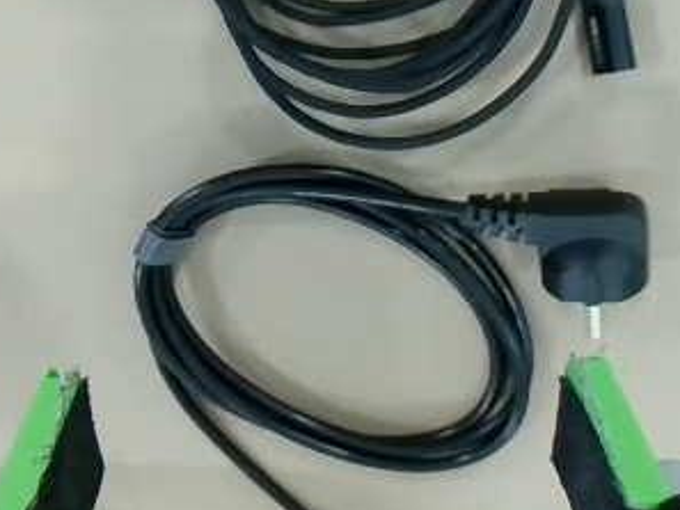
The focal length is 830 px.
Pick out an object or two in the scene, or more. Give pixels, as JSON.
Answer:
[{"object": "power cord", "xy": [342, 316]}]

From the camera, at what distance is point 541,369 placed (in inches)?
11.75

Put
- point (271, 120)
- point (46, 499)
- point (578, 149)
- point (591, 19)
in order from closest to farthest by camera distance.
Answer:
point (46, 499)
point (591, 19)
point (578, 149)
point (271, 120)

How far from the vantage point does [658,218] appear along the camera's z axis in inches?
10.86

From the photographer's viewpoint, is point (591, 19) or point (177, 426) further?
point (177, 426)

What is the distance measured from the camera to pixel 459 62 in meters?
0.267

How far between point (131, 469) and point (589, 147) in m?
0.233

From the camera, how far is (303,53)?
282 millimetres

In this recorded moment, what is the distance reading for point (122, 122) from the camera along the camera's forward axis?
12.22 inches

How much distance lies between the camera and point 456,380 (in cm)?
30.6

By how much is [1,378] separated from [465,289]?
0.213 m

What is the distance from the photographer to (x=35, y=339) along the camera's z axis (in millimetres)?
344

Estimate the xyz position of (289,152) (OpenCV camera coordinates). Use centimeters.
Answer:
(-1.8, -3.7, 29.8)

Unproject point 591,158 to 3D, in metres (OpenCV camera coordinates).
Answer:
(0.087, -0.032, 0.276)

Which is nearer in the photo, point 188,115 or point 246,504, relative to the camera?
point 188,115

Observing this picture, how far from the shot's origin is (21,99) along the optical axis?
318 millimetres

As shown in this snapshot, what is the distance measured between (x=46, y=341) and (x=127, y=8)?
14.7 centimetres

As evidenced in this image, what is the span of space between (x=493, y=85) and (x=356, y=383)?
12.3 cm
